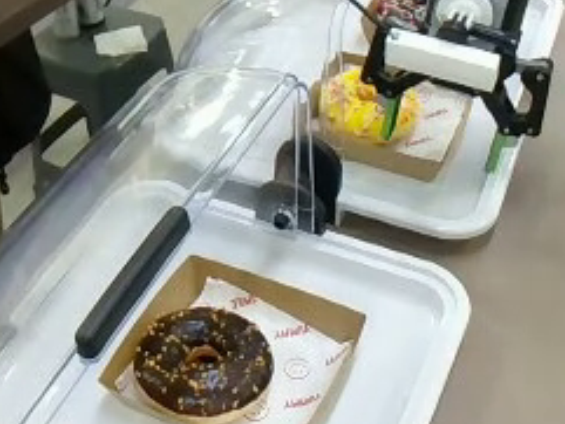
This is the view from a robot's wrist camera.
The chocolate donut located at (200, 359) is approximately 3.6 in in width.
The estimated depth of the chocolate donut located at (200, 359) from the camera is 22.2 in.
